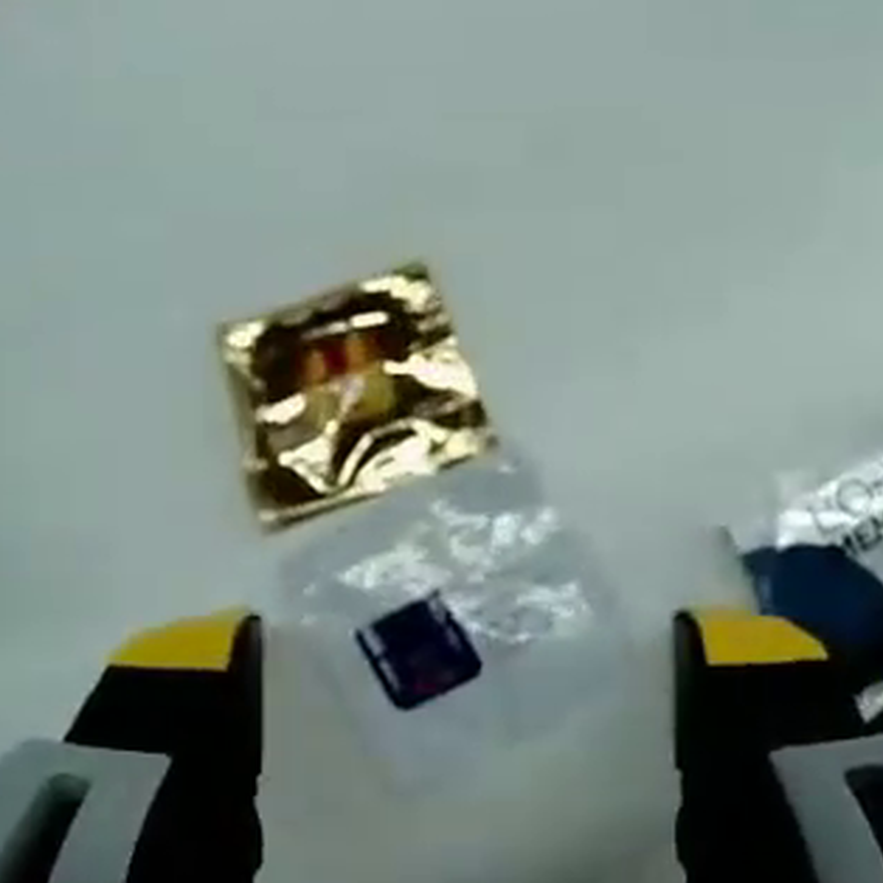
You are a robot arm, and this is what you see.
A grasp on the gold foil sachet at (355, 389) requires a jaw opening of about 63 mm.
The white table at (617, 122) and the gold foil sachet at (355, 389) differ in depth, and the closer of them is the gold foil sachet.
